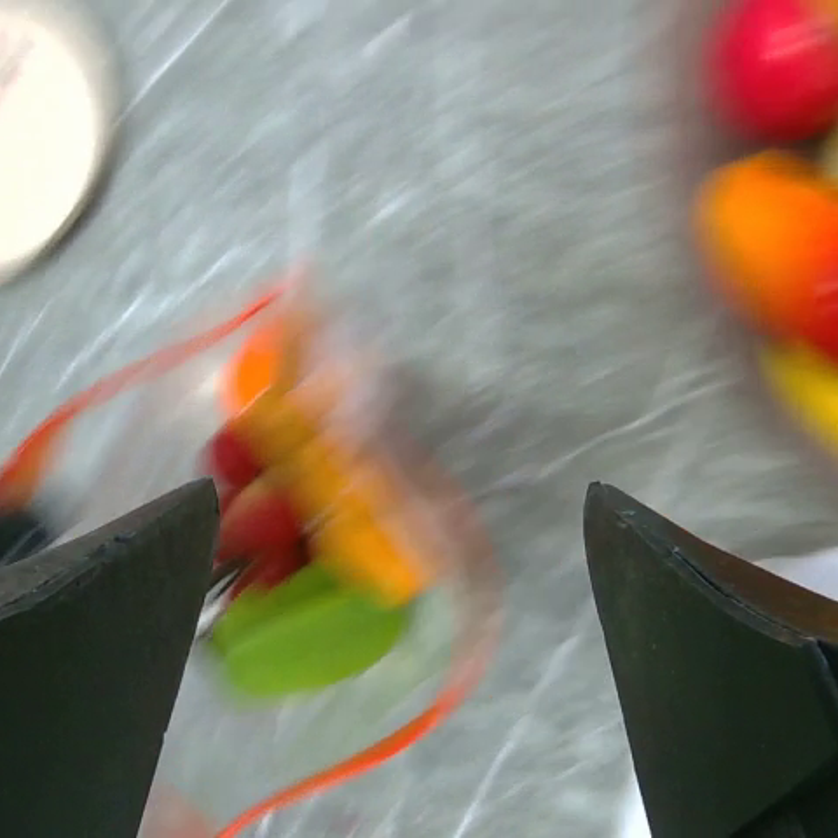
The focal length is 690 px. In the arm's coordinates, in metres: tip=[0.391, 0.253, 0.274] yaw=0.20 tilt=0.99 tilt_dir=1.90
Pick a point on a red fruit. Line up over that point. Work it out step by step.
Red fruit: pixel (786, 74)
Going straight down, the gripper lands at: (508, 492)
Offset right in the image ≈ 0.137 m
Offset up in the image ≈ 0.188 m
Image right, in the arm's axes = (cos(yaw), sin(yaw)) = (cos(0.20), sin(0.20)) = (0.980, 0.199)
Image up, in the arm's axes = (-sin(yaw), cos(yaw)) = (-0.199, 0.980)
Move = offset right × image right + offset up × image up = 0.137 × (0.980, 0.199) + 0.188 × (-0.199, 0.980) = (0.097, 0.212) m
New position = tip + move = (0.391, 0.253) + (0.097, 0.212) = (0.488, 0.465) m
Distance to move = √(0.097² + 0.212²) = 0.233 m
Lined up before the move (within 0.02 m)? 0.233 ≥ 0.02, so no
